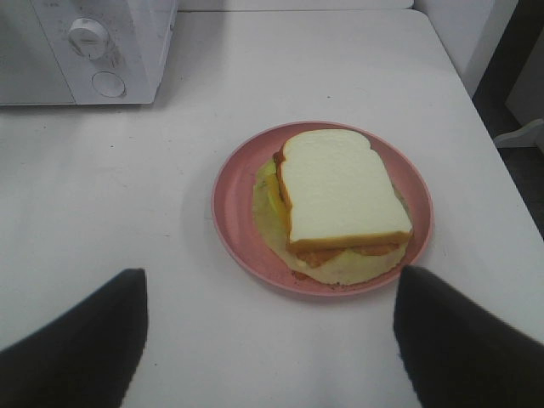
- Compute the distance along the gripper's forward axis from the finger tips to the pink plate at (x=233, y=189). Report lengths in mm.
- 306 mm.
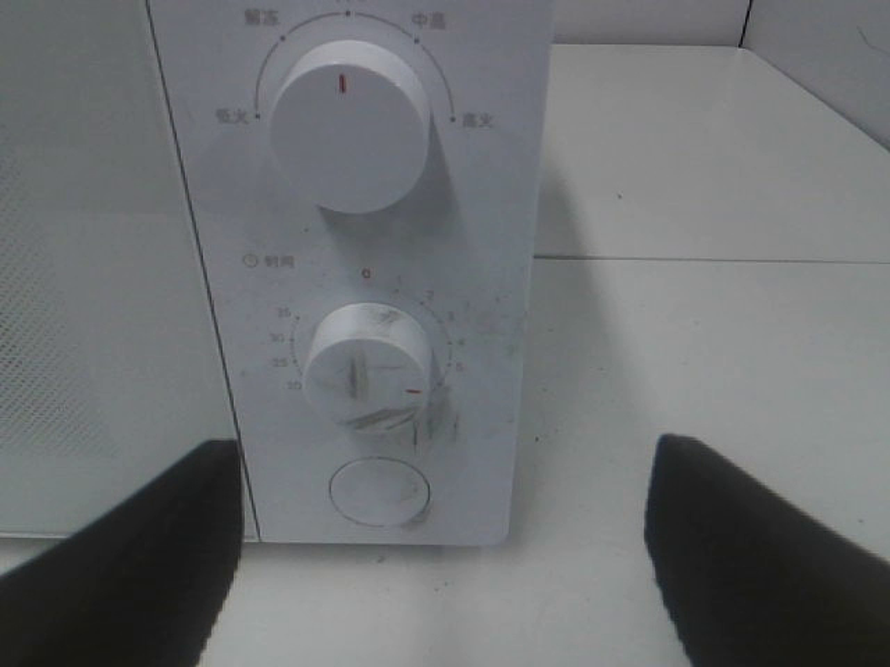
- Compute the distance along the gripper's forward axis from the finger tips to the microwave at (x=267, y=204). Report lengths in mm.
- 84 mm.
